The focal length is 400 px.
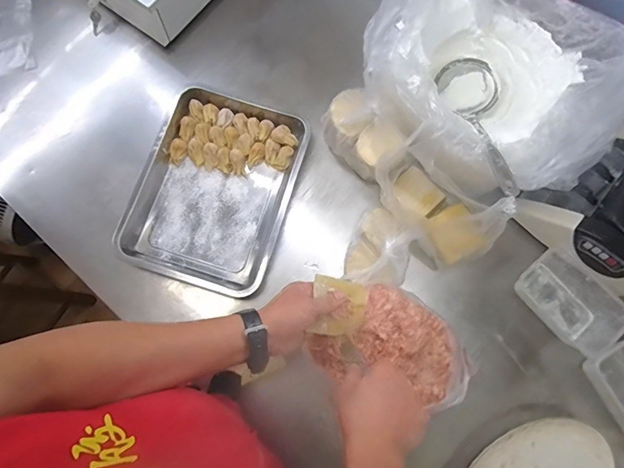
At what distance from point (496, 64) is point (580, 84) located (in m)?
0.130

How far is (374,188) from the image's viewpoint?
2.436ft

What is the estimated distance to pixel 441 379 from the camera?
2.014 ft

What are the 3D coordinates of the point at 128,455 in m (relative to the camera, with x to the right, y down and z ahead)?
(-0.140, 0.168, 0.303)

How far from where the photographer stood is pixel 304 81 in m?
0.787

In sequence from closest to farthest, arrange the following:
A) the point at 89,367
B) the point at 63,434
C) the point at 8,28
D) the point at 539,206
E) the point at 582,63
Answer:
the point at 63,434
the point at 89,367
the point at 582,63
the point at 539,206
the point at 8,28

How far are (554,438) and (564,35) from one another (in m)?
0.609

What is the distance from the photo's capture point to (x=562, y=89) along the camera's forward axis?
60.1 centimetres

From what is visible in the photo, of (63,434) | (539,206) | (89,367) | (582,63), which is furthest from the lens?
(539,206)

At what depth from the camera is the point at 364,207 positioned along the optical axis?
0.737 m

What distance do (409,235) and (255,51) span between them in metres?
0.473

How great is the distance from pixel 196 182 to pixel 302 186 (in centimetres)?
19.3

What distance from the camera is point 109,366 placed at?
391 millimetres

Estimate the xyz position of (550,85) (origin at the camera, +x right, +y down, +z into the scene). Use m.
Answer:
(0.352, -0.220, 0.613)

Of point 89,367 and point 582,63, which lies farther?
point 582,63

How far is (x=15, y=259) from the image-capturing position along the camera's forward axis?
1326mm

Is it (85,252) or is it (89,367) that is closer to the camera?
(89,367)

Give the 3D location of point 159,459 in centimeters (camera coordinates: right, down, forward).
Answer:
(-12.2, 18.1, 32.0)

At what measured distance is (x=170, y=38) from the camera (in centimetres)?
75.9

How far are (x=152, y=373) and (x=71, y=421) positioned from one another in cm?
12.2

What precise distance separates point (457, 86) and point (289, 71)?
0.313 metres

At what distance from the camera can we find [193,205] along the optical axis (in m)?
0.717
